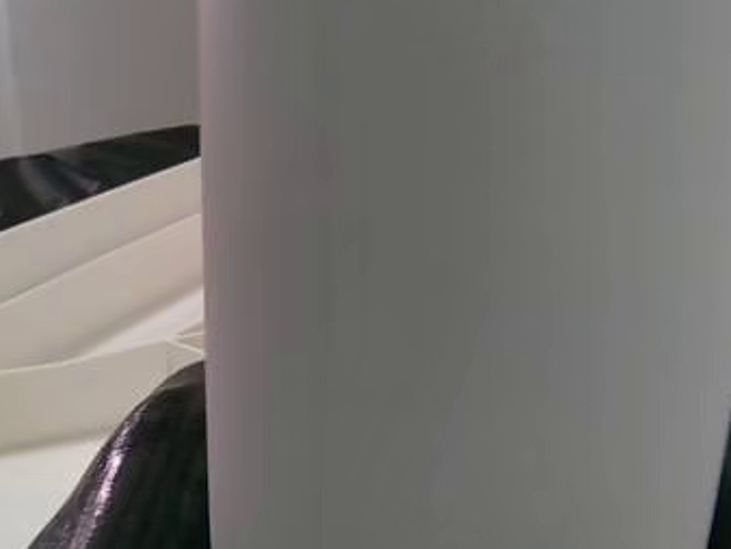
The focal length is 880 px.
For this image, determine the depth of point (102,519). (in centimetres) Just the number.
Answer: 6.0
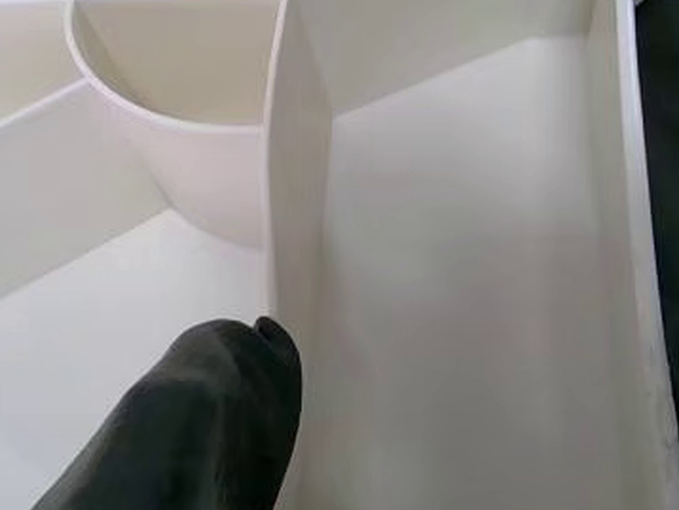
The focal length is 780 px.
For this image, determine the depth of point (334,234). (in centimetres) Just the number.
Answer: 15.3
